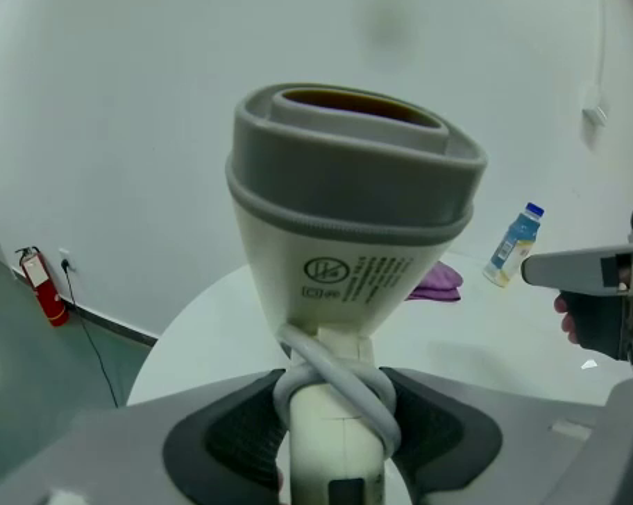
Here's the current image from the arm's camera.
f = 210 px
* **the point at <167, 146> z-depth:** 0.435 metres
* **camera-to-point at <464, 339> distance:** 0.230 metres
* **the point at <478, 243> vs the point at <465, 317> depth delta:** 0.218 metres
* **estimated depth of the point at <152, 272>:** 0.622 metres
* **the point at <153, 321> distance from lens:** 0.748 metres
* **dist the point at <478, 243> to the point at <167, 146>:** 0.844 metres
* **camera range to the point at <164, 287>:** 0.647 metres
